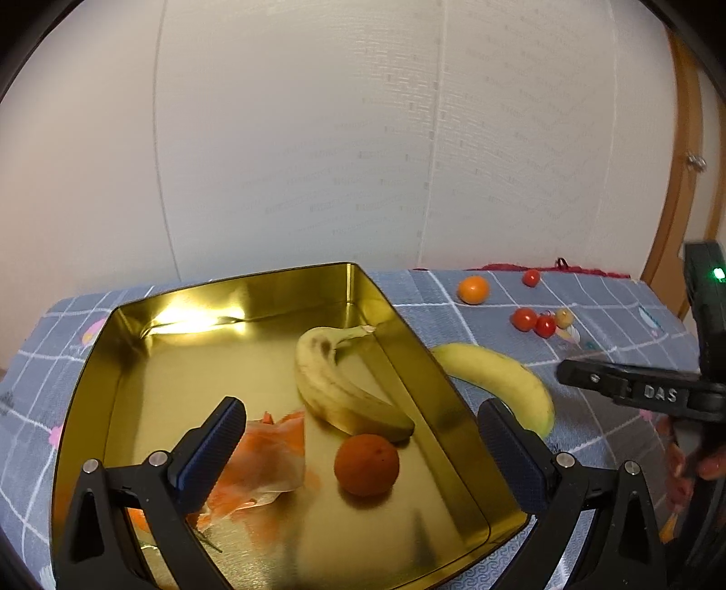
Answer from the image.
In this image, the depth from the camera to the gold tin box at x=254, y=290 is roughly 0.27 m.
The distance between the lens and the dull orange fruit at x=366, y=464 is 0.14 m.
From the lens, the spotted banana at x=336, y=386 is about 0.19 m away.
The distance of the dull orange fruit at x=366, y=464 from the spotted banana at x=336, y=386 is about 0.06 m.
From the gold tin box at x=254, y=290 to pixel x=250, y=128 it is 0.22 m.
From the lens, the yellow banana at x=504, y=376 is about 0.21 m away.
